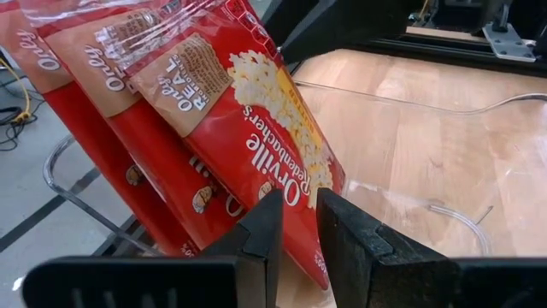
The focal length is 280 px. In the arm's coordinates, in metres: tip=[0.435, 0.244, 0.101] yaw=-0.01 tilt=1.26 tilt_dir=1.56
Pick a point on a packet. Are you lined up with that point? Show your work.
Packet: pixel (67, 20)
Spot straight below the gripper: below the image
Gap right in the image ≈ -0.084 m
Gap up in the image ≈ 0.033 m
Image right, in the arm's axes = (cos(yaw), sin(yaw)) = (cos(-0.01), sin(-0.01)) = (1.000, -0.010)
Image up, in the arm's axes = (-sin(yaw), cos(yaw)) = (0.010, 1.000)
Move = gap right × image right + gap up × image up = -0.084 × (1.000, -0.010) + 0.033 × (0.010, 1.000) = (-0.084, 0.034) m
New position = tip + move = (0.435, 0.244) + (-0.084, 0.034) = (0.351, 0.278) m
Length of the move = √((-0.084)² + 0.034²) = 0.091 m
Lined up (within 0.02 m)? 0.091 ≥ 0.02, so no
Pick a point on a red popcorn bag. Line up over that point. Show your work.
Red popcorn bag: pixel (26, 46)
Spot straight below the gripper: below the image
Gap right in the image ≈ -0.098 m
Gap up in the image ≈ 0.026 m
Image right, in the arm's axes = (cos(yaw), sin(yaw)) = (cos(-0.01), sin(-0.01)) = (1.000, -0.010)
Image up, in the arm's axes = (-sin(yaw), cos(yaw)) = (0.010, 1.000)
Move = gap right × image right + gap up × image up = -0.098 × (1.000, -0.010) + 0.026 × (0.010, 1.000) = (-0.098, 0.027) m
New position = tip + move = (0.435, 0.244) + (-0.098, 0.027) = (0.337, 0.271) m
Length of the move = √((-0.098)² + 0.027²) = 0.102 m
Lined up before the move (within 0.02 m)? 0.102 ≥ 0.02, so no
